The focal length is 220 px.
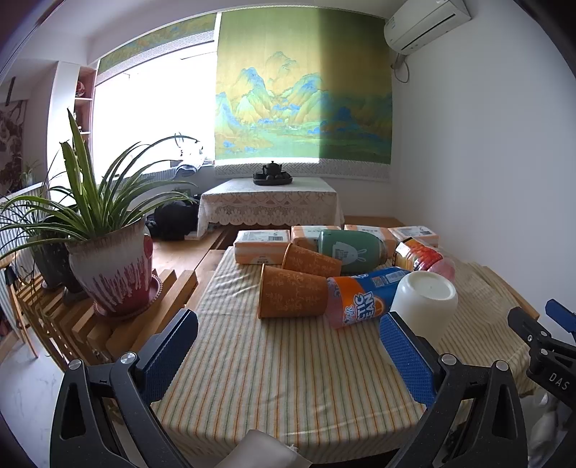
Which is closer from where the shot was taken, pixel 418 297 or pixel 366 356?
pixel 418 297

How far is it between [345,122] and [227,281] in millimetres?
1673

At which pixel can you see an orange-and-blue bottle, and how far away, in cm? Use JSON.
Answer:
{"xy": [364, 298], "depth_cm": 24.8}

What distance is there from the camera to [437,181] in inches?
46.29

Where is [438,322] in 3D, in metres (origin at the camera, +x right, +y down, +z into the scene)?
(0.146, 0.075, 0.170)

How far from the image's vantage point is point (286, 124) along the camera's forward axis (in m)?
1.568

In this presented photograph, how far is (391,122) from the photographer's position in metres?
1.522

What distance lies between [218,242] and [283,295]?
1113 mm

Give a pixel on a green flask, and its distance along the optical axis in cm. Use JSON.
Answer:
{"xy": [351, 248], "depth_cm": 36.4}

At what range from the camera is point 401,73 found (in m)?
1.264

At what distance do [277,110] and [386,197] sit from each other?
3.898ft

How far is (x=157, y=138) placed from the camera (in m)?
1.709

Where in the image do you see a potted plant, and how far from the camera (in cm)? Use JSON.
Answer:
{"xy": [107, 259], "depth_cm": 22.8}

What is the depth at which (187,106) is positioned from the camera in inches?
61.19

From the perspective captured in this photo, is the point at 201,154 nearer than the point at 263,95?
No

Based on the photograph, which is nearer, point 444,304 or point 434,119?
point 444,304

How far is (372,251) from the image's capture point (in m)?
0.365

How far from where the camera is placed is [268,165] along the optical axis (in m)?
1.295

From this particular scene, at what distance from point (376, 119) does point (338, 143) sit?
16.25 inches

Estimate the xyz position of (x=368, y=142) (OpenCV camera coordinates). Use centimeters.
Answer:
(65.9, -84.5, 160.9)
